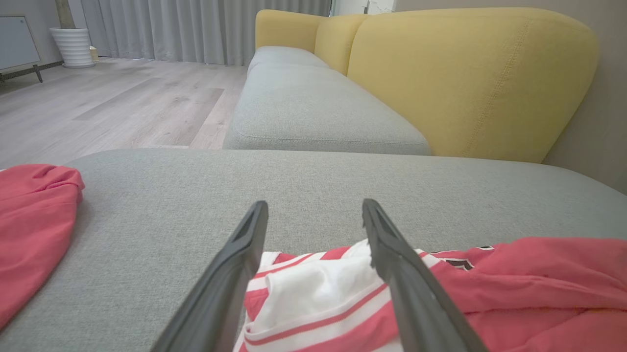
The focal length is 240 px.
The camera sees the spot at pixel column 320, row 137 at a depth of 58.9 cm.
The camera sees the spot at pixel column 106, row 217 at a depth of 24.3 cm.
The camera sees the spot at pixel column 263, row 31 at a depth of 249.3 cm.
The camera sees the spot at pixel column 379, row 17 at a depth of 115.6 cm.
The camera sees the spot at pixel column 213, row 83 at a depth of 234.3 cm.
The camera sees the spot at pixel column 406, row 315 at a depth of 6.3 cm.
